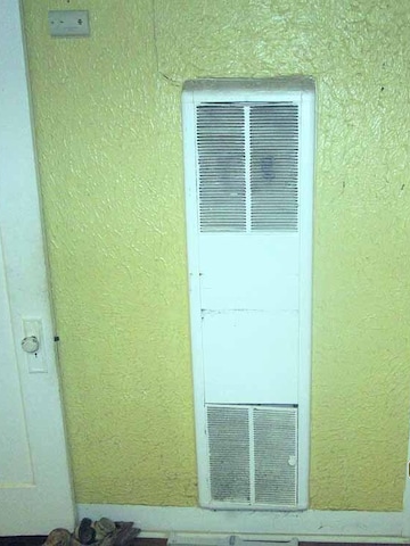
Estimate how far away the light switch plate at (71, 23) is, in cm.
149.5
